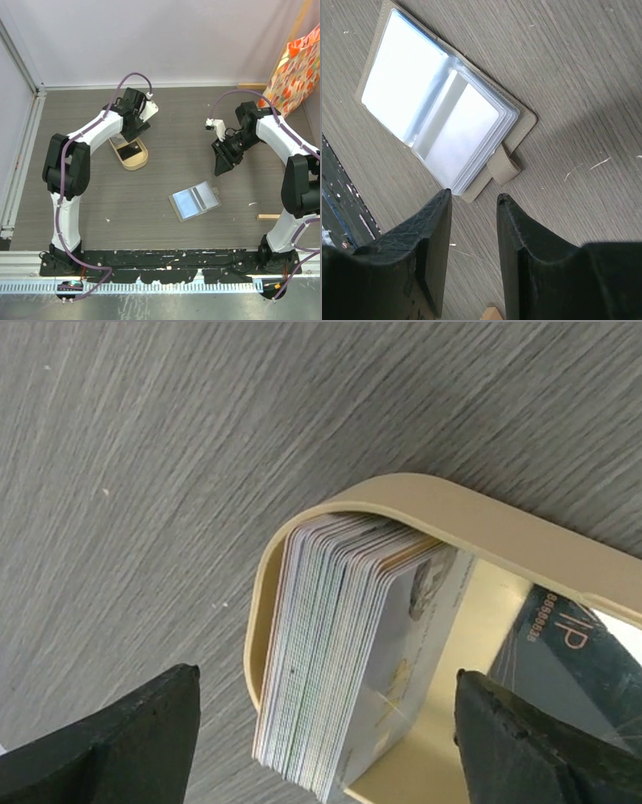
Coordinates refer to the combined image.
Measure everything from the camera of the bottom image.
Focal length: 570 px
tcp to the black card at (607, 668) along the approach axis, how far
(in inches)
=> 0.5 in.
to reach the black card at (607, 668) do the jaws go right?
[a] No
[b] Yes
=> [b]
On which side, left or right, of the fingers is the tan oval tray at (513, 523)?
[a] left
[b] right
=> [b]
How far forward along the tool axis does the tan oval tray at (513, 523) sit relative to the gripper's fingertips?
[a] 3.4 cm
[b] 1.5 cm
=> [a]
